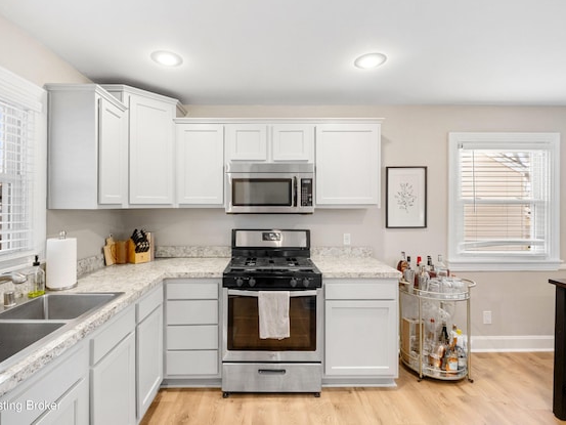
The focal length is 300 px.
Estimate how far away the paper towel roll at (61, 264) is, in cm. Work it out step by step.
Edges: (61, 237), (61, 290)
Physical size ≈ 31.5 cm
Size in pixels = 290 − 237 = 53 px
Distance = focal length × physical size ÷ size in pixels = 300 × 31.5 ÷ 53 = 178.3 cm
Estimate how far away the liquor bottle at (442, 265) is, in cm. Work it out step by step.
Edges: (441, 254), (442, 277)
Physical size ≈ 19.2 cm
Size in pixels = √((442 − 441)² + (277 − 254)²) = 23 px
Distance = focal length × physical size ÷ size in pixels = 300 × 19.2 ÷ 23 = 250.4 cm
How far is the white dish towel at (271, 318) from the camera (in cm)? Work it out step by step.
Edges: (273, 291), (273, 339)
Physical size ≈ 35.7 cm
Size in pixels = 339 − 291 = 48 px
Distance = focal length × physical size ÷ size in pixels = 300 × 35.7 ÷ 48 = 223.1 cm
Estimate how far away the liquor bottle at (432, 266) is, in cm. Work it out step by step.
Edges: (427, 255), (433, 277)
Physical size ≈ 19.8 cm
Size in pixels = √((433 − 427)² + (277 − 255)²) = 23 px
Distance = focal length × physical size ÷ size in pixels = 300 × 19.8 ÷ 23 = 258.3 cm
